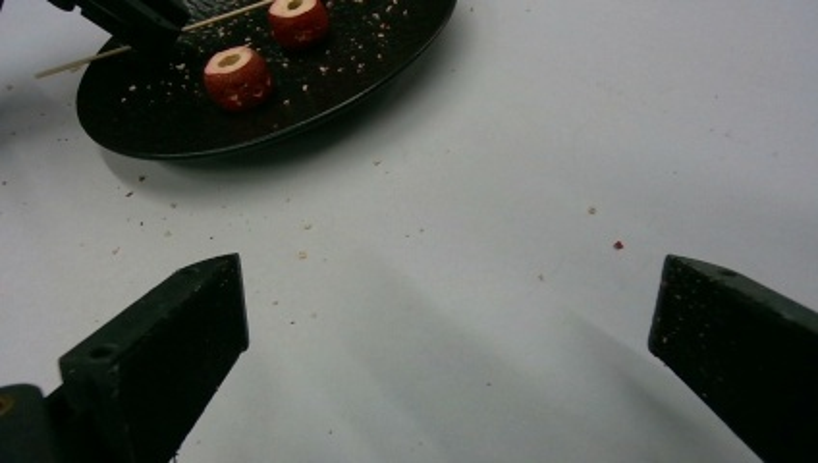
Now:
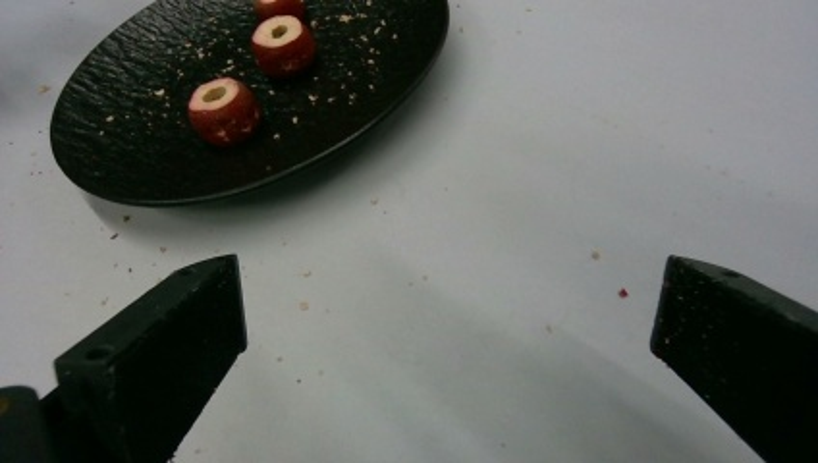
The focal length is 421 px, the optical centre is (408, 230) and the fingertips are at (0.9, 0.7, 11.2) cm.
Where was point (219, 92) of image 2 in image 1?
[234, 59]
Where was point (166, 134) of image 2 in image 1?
[184, 102]
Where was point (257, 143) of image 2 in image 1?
[267, 109]
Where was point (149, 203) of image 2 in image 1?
[160, 156]
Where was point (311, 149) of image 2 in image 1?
[317, 109]
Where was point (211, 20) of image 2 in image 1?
[233, 2]
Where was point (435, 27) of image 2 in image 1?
[441, 5]
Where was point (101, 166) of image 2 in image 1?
[120, 128]
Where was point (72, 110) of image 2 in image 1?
[98, 80]
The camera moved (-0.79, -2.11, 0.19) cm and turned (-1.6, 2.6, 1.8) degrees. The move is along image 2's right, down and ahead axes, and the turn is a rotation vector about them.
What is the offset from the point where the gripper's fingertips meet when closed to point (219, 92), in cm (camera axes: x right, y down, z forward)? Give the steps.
Match in image 1: (234, 59)
Lens distortion: small
Corrected for the turn = (234, 59) rotated by (1.6, -2.6, -1.8) degrees = (203, 48)
Shift in y = 48 − 92 = -44 px
Pixels from centre = 48 − 230 = -182 px
Depth = (focal length × move down − pixels from centre × move ahead) ÷ shift = (421 × (-2.11) − (-182) × 0.19) ÷ (-44) = (-888.31 − (-34.58)) ÷ (-44) = -853.73 ÷ (-44) = 19.4 cm
Right of the camera = (x − centre x) × depth ÷ focal length = (219 − 408) × 19.4 ÷ 421 = -8.7 cm
Down from the camera = (y − centre y) × depth ÷ focal length = (92 − 230) × 19.4 ÷ 421 = -6.4 cm
Offset = (right, down, depth) − fingertips = (-8.7, -6.4, 19.4) − (0.9, 0.7, 11.2) = (-9.6, -7.1, 8.2) cm
Between the fingers? no
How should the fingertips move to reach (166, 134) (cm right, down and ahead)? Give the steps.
Match in image 1: (184, 102)
Lens distortion: small
Corrected for the turn = (184, 102) rotated by (1.6, -2.6, -1.8) degrees = (152, 93)
Shift in y = 93 − 134 = -41 px
Pixels from centre = 93 − 230 = -137 px
Depth = (focal length × move down − pixels from centre × move ahead) ÷ shift = (421 × (-2.11) − (-137) × 0.19) ÷ (-41) = (-888.31 − (-26.03)) ÷ (-41) = -862.28 ÷ (-41) = 21.0 cm
Right of the camera ≈ -12.2 cm
Down from the camera ≈ -4.9 cm
Offset = (right, down, depth) − fingertips = (-12.2, -4.9, 21.0) − (0.9, 0.7, 11.2) = (-13.1, -5.6, 9.8) cm
Between the fingers? no
